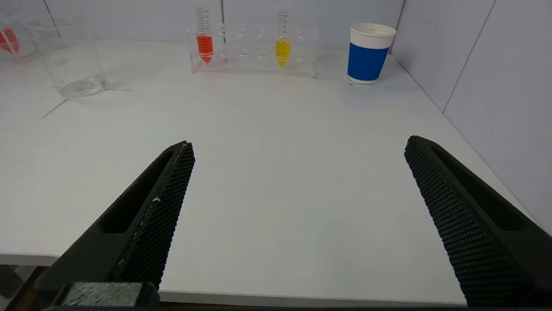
<question>What's the camera's distance to the spot at pixel (220,198) in meters?</question>
<answer>0.284 m</answer>
<question>Tell me: the spot at pixel (368,129) or the spot at pixel (382,248), which is nearer the camera?</question>
<answer>The spot at pixel (382,248)</answer>
<question>distance camera the spot at pixel (129,109)
Measure in meters.</question>
<answer>0.417 m</answer>
<question>Is the spot at pixel (326,83) more remote from the camera than the spot at pixel (279,270)? True or false?</question>
<answer>True</answer>
<question>Find the depth of the spot at pixel (242,32). Measure in meters.</question>
<answer>0.655 m</answer>
<question>In the actual world, the spot at pixel (368,129) is how far from the spot at pixel (279,270) in meters?</question>
<answer>0.251 m</answer>
